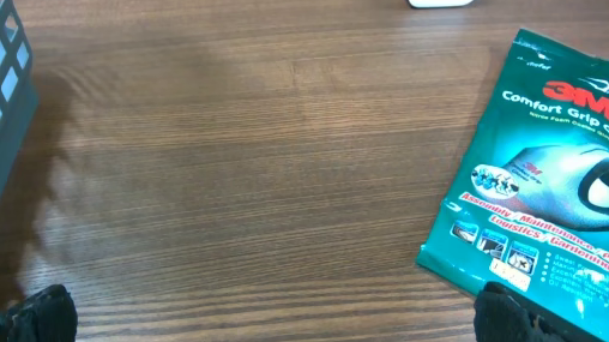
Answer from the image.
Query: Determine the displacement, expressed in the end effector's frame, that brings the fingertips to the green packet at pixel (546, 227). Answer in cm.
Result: It's 17cm right, 7cm down and 14cm forward.
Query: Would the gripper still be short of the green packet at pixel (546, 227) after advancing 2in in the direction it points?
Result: yes
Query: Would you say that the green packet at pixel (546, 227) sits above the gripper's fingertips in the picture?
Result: Yes.
